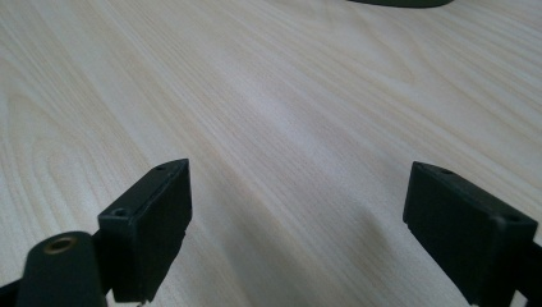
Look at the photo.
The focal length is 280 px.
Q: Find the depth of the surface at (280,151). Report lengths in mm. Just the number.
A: 135
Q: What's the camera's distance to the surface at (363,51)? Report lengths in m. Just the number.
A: 0.160
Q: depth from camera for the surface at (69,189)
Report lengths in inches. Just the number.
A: 5.2
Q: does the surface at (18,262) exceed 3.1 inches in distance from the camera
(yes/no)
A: Yes
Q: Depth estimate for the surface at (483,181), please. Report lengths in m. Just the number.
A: 0.125
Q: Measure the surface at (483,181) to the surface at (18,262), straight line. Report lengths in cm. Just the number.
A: 20.7
